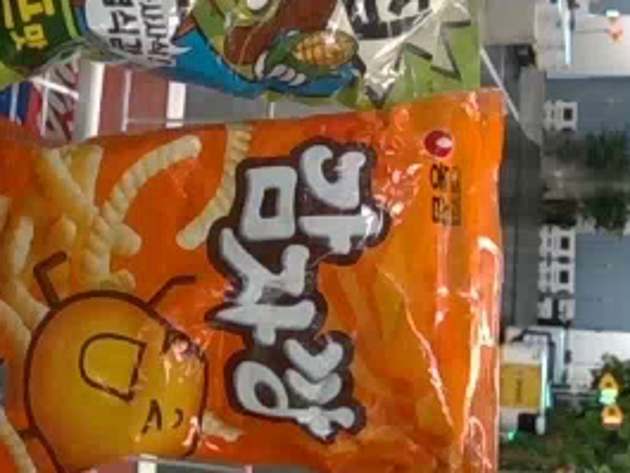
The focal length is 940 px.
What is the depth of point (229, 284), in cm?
35.6
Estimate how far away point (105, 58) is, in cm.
38.1
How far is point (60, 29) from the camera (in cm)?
35.6
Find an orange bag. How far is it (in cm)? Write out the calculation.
Pixel: (227, 295)
Endpoints: (229, 463), (234, 125)
Size in the image = √((234 - 229)² + (463 - 125)²) = 338 px
Real size ≈ 13.7 cm
Depth = focal length × real size / size in the image = 940 × 13.7 / 338 = 38.1 cm
